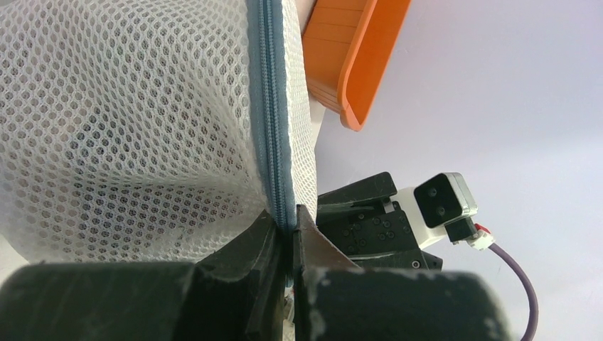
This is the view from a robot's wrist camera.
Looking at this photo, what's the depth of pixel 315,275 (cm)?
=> roughly 3.3 cm
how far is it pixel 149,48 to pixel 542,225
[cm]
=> roughly 82.9 cm
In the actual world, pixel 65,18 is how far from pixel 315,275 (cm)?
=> roughly 17.4 cm
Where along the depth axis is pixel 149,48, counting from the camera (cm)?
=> roughly 13.0 cm
